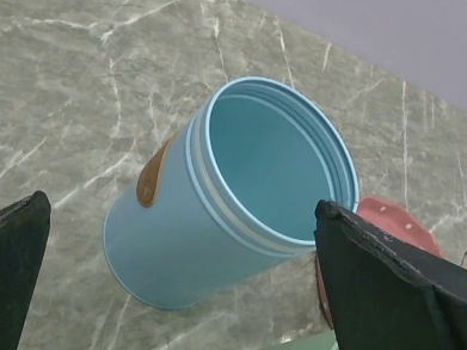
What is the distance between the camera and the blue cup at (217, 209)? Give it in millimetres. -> The depth is 238 millimetres.
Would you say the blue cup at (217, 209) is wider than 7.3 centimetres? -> Yes
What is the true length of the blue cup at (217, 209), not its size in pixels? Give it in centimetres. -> Roughly 18.3 centimetres.
